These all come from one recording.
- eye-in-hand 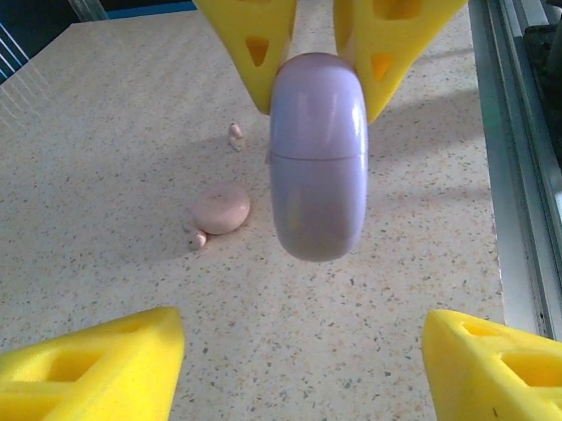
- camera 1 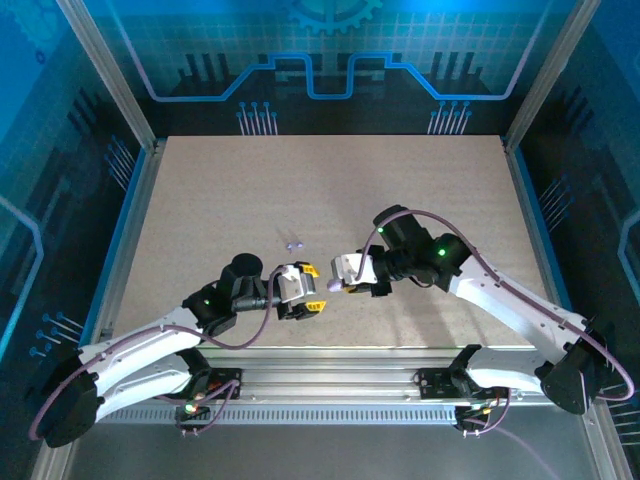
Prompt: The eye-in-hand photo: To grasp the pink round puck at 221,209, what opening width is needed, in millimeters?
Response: 50 millimetres, roughly.

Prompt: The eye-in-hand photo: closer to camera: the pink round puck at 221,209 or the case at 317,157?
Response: The case is closer to the camera.

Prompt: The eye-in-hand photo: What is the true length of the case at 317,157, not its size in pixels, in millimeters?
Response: close to 44 millimetres

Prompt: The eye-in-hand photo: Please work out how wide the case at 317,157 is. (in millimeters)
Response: It's about 19 millimetres across.

